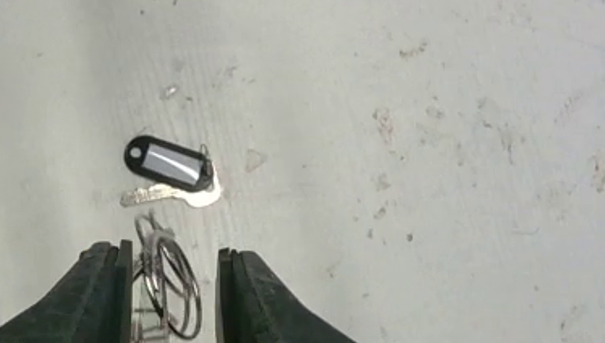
Camera-to-point column 84, row 5 range (centimeters)?

Looks like 38.1 cm.

How far is point column 536, row 21 from where the picture was taken (centimeters)?

Approximately 46.1 cm.

Of the two, point column 442, row 122 and point column 88, row 220, which one is farther back?

The farther one is point column 442, row 122.

Let me know the depth of point column 435, row 304. [centimeters]

About 39.2 cm from the camera.

